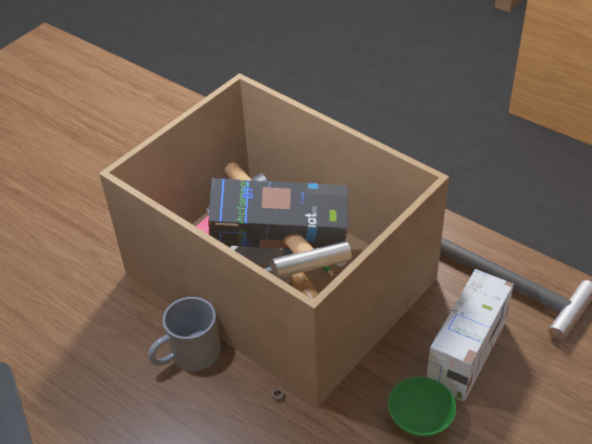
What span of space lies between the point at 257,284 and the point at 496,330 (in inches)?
14.54

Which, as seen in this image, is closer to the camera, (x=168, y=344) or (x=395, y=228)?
(x=395, y=228)

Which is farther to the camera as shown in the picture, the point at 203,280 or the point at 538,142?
the point at 538,142

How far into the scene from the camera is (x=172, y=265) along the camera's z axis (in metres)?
1.296

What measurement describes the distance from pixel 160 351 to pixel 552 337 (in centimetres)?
58.3

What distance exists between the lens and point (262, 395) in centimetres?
126.3

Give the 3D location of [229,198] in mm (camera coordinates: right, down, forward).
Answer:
(-93, -33, 1247)

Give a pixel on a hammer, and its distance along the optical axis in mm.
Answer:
[528,289], 1352 mm

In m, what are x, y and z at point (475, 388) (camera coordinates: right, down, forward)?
(0.255, 0.237, 1.257)

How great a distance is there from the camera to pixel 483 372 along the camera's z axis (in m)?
1.276

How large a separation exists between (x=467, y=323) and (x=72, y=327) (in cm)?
59.6

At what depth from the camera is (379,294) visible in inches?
48.82

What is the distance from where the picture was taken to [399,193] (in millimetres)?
1325

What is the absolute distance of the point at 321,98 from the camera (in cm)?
321.3

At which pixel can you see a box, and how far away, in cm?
[277,213], 124.0 cm

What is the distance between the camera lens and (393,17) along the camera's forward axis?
356.3 cm

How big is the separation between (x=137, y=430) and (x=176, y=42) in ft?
8.171

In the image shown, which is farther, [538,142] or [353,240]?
[538,142]

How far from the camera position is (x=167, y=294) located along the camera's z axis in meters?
1.370
